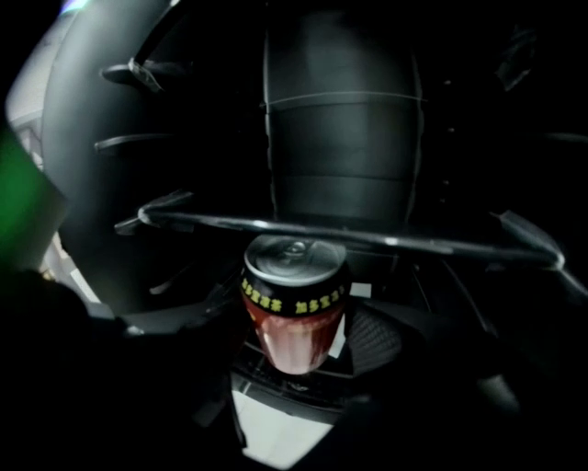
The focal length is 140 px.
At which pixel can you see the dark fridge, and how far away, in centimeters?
[340, 139], 21.1 centimeters

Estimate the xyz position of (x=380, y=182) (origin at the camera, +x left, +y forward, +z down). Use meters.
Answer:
(-0.150, 0.214, -0.085)

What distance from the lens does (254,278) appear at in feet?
0.218

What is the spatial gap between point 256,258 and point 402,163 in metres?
0.268

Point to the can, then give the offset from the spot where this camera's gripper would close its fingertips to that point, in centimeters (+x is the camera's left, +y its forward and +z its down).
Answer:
[294, 299], offset (-0.7, -4.6, -2.1)

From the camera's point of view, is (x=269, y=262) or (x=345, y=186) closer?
(x=269, y=262)

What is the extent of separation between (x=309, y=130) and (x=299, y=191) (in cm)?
11.9

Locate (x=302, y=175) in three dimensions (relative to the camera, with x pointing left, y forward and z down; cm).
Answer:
(-1.4, 25.8, -10.9)

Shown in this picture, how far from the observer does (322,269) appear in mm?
67

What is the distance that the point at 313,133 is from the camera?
22.1cm

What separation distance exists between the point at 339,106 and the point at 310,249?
26.2cm

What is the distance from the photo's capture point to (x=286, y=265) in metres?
0.071

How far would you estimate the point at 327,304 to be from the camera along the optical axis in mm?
63

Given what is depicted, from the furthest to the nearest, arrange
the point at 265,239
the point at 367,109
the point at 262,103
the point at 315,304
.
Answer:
the point at 262,103
the point at 367,109
the point at 265,239
the point at 315,304

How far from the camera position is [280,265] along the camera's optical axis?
7.0 cm

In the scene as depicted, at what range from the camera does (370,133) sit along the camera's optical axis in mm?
189

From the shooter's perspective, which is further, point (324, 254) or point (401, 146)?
point (401, 146)

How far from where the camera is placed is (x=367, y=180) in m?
0.222

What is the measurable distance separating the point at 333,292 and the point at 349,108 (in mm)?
279
